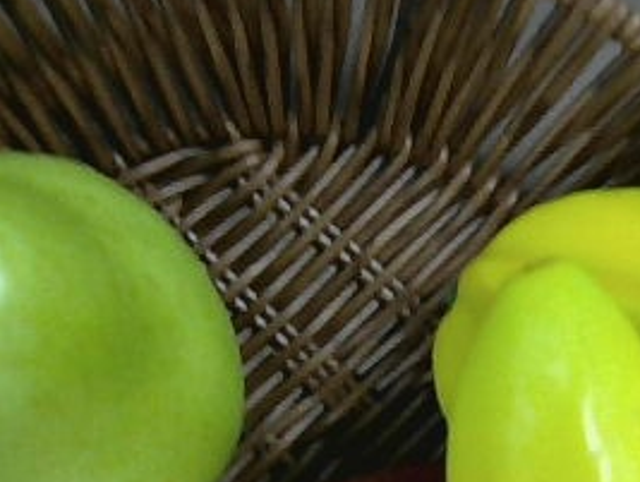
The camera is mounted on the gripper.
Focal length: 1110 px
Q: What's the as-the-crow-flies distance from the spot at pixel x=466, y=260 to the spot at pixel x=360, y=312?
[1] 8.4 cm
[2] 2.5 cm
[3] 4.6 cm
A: [2] 2.5 cm
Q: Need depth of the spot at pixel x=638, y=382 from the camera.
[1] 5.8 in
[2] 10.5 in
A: [1] 5.8 in
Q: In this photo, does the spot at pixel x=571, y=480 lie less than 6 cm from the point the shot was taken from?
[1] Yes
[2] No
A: [2] No
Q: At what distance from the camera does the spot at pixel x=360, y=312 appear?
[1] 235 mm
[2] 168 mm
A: [1] 235 mm
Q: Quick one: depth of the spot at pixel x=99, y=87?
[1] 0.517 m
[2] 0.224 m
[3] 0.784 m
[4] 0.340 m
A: [2] 0.224 m
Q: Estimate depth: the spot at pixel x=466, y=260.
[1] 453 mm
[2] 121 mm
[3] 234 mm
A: [3] 234 mm
